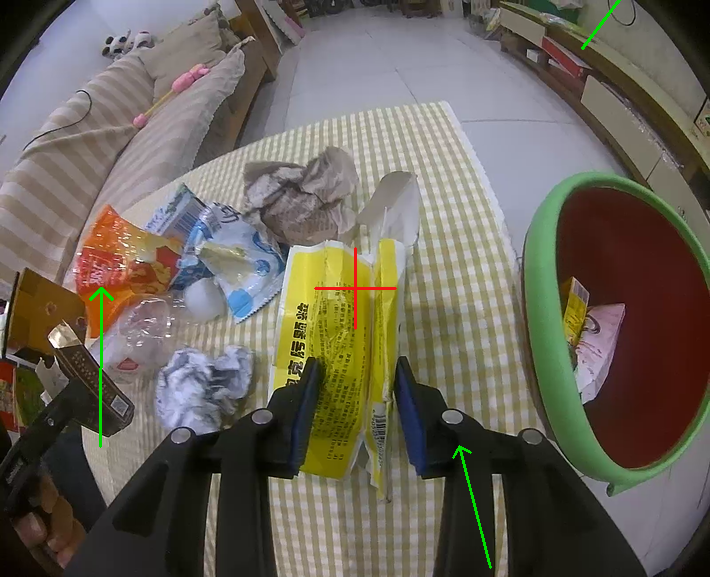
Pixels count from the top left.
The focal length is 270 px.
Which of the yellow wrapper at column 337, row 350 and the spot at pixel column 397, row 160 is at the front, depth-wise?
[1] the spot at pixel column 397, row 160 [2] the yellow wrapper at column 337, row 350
[2]
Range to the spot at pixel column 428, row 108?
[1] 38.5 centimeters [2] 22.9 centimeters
[2]
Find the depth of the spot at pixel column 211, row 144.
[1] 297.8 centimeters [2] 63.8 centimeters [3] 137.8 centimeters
[2]
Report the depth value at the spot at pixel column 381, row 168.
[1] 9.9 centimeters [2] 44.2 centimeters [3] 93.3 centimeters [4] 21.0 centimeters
[4]
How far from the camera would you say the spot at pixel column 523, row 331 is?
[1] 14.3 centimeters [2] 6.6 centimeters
[1]
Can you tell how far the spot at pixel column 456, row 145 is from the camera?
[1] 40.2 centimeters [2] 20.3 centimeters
[2]
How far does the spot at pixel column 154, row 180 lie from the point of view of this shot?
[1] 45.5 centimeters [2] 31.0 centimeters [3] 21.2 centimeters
[1]
